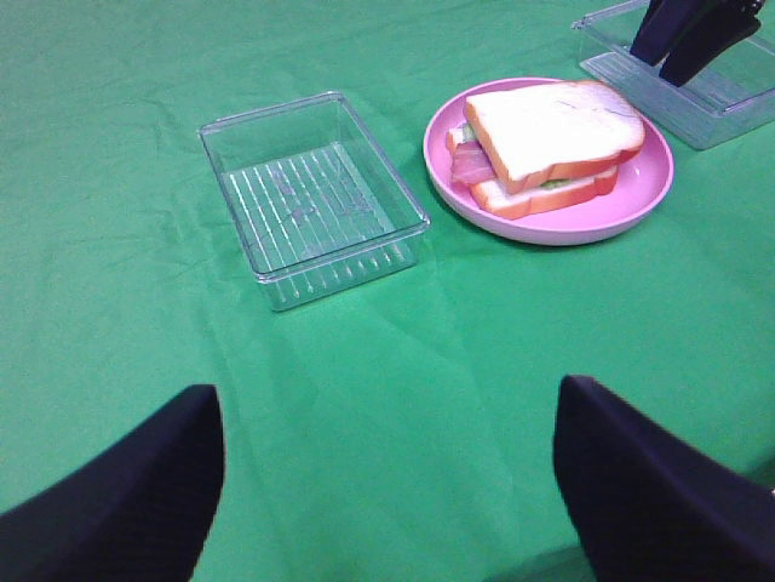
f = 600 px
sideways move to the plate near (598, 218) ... right: 18.3 cm
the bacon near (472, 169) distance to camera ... 51.0 cm
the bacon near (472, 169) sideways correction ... right: 8.1 cm
